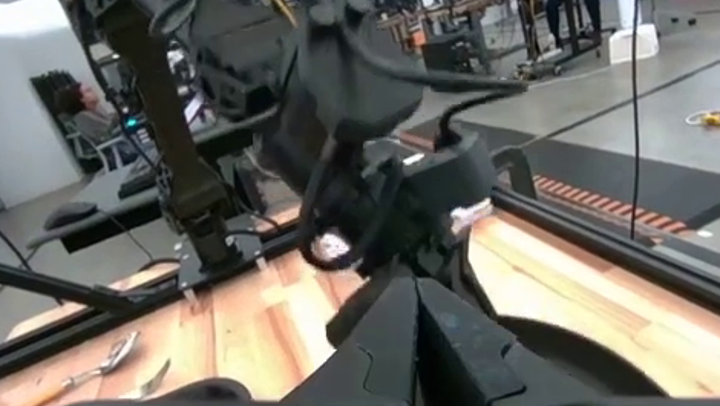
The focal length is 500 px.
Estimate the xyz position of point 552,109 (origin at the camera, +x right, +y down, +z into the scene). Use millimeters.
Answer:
(1376, -668, 3523)

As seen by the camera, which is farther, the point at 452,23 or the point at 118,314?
the point at 452,23

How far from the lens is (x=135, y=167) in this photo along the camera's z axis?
127.3 centimetres

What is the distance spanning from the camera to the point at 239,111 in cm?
30.9

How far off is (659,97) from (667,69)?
63.4 centimetres

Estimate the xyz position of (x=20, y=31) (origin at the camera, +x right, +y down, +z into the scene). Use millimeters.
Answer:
(-3385, -1712, 5008)

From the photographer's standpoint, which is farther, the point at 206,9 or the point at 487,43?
the point at 487,43

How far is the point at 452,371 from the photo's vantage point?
0.072 m

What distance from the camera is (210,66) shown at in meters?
0.315

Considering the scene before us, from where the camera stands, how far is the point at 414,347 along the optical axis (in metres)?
0.077

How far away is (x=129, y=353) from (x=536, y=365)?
628 mm

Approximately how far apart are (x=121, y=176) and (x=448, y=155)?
3.864ft

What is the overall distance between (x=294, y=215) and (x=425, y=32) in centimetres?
458.0

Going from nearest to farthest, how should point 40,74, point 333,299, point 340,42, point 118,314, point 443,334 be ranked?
point 443,334, point 340,42, point 333,299, point 118,314, point 40,74

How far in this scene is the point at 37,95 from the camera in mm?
5191

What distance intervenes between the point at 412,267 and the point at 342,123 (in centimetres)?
10.3

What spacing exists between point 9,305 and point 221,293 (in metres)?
3.245

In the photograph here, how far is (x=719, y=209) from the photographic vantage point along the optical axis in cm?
184.9

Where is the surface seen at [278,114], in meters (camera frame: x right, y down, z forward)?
(-0.048, -0.052, 0.294)

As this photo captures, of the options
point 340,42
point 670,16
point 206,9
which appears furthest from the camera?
point 670,16

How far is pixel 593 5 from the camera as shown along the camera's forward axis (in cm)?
430.1

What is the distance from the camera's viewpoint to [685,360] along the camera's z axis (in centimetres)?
33.9

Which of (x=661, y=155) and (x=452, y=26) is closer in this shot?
(x=661, y=155)
